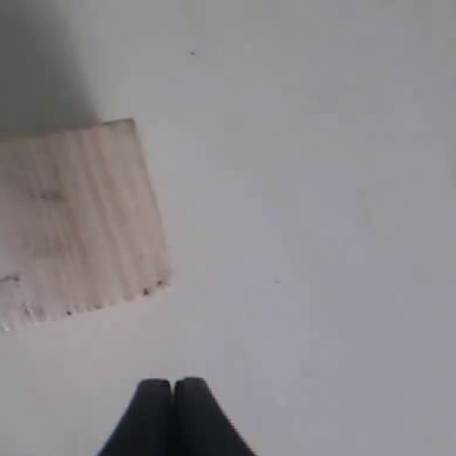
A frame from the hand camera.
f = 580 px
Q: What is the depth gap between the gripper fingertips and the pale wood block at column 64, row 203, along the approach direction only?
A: That'd be 1.9 inches.
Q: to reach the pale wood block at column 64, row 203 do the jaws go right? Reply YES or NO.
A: NO
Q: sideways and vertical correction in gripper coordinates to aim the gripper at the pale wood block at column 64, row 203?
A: It's 1.1 inches to the left and 1.3 inches up.
